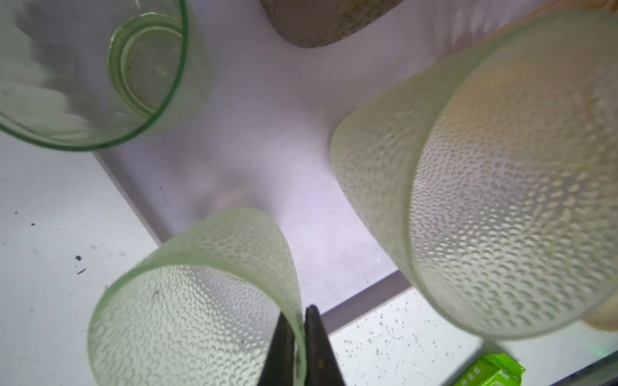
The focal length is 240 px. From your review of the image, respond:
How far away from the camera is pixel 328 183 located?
0.169 m

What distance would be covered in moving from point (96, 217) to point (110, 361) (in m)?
0.108

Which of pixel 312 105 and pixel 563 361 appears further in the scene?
pixel 563 361

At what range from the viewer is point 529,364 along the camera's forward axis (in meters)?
0.257

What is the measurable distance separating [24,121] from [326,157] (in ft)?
0.459

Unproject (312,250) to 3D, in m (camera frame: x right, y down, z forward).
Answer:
(0.002, 0.040, 0.180)

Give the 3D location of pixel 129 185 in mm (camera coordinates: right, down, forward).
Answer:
(-114, -4, 144)

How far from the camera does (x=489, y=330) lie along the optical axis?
0.071m

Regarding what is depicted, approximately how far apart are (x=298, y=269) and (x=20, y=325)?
0.196 m

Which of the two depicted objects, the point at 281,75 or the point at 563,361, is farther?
the point at 563,361

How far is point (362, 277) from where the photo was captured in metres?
0.194

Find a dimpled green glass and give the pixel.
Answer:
[188,304]

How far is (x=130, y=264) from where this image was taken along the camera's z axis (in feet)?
0.530

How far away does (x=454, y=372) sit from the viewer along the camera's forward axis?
242 millimetres

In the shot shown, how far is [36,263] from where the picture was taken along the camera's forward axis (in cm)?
15.1

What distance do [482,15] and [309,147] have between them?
0.141m

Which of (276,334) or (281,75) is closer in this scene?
(276,334)

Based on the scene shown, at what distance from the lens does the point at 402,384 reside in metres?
0.234
